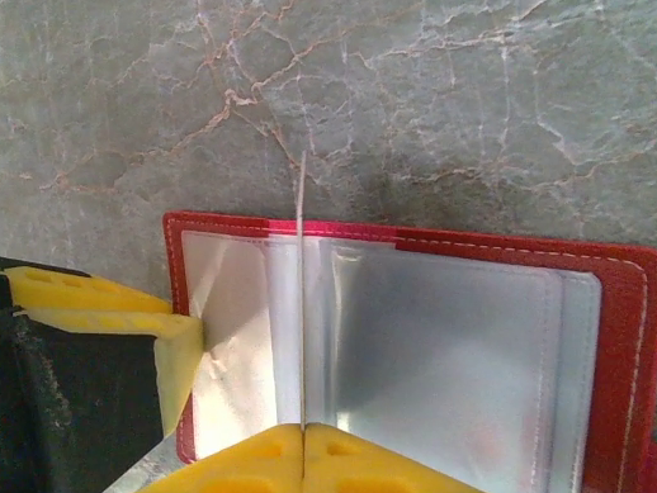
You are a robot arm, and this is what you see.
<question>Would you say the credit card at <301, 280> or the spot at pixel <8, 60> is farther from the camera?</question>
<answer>It's the spot at pixel <8, 60>.</answer>
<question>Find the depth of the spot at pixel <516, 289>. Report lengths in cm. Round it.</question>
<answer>Depth: 12 cm.</answer>
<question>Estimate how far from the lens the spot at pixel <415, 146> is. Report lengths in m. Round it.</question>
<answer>That's 0.13 m.</answer>
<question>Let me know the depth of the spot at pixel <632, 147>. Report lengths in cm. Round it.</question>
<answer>Estimated at 10 cm.</answer>
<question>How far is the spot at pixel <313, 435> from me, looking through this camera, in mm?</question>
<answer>83 mm from the camera.</answer>
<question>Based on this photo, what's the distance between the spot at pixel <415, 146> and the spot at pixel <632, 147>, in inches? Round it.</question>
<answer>Looks like 2 in.</answer>
